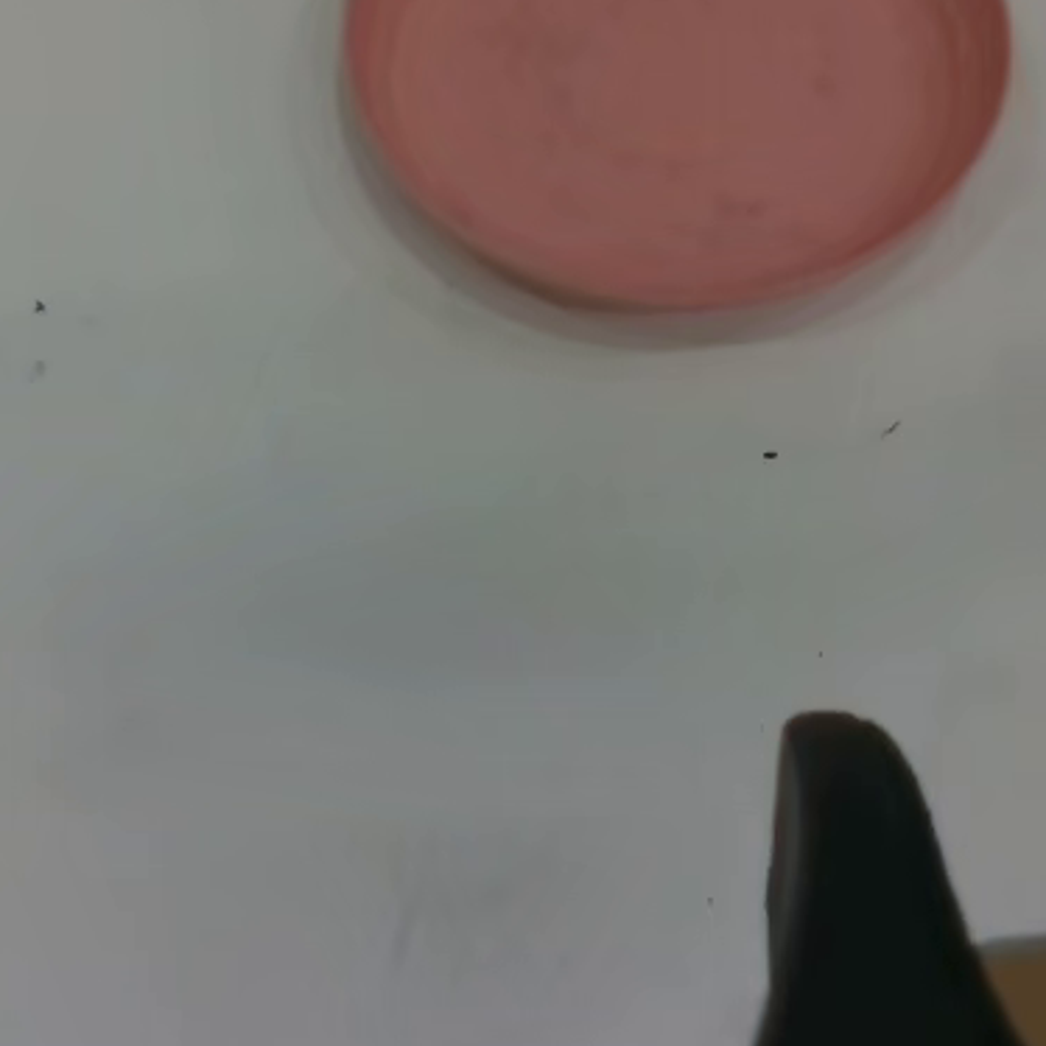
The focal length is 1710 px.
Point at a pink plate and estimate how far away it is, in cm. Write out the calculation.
Location: (681, 34)
Opposite edges: (345, 44), (1008, 44)
Apparent span = 1008 - 345 = 663 px
Actual span: about 19.4 cm
Distance from the camera = focal length * actual span / apparent span = 1710 * 19.4 / 663 = 50.0 cm
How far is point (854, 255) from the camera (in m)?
0.473
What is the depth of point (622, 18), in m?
0.524
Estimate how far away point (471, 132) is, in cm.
50.3
